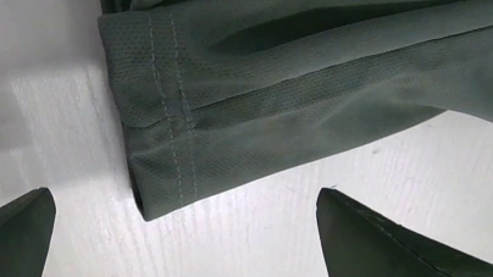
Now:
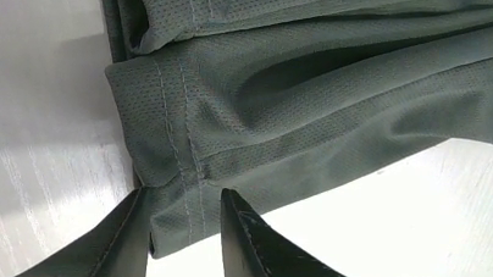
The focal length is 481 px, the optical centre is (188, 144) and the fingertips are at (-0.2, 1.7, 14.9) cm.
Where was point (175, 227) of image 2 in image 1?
[164, 175]
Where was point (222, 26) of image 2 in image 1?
out of view
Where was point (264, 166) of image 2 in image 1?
[258, 120]
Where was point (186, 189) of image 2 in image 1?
[174, 135]
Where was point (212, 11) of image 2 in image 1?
out of view
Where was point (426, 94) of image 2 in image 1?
[421, 60]
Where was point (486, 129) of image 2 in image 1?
[480, 103]
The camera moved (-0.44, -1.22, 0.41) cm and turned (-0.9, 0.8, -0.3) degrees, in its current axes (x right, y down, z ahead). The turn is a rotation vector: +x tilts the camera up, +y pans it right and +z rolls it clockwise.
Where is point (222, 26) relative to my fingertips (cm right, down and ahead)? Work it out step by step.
Same point in image 1: out of view, so can't triangulate
Depth ≈ 13.8 cm
Right of the camera = (x - centre x) * depth / focal length = (222 - 188) * 13.8 / 481 = 1.0 cm
Down from the camera = (y - centre y) * depth / focal length = (26 - 144) * 13.8 / 481 = -3.4 cm
Offset = (right, down, depth) - fingertips = (1.0, -3.4, 13.8) - (-0.2, 1.7, 14.9) = (1.2, -5.1, -1.1) cm
Between the fingers? no
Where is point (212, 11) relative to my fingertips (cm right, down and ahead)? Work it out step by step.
Same point in image 1: out of view, so can't triangulate
Depth ≈ 13.1 cm
Right of the camera = (x - centre x) * depth / focal length = (212 - 188) * 13.1 / 481 = 0.7 cm
Down from the camera = (y - centre y) * depth / focal length = (11 - 144) * 13.1 / 481 = -3.6 cm
Offset = (right, down, depth) - fingertips = (0.7, -3.6, 13.1) - (-0.2, 1.7, 14.9) = (0.9, -5.3, -1.8) cm
Between the fingers? no
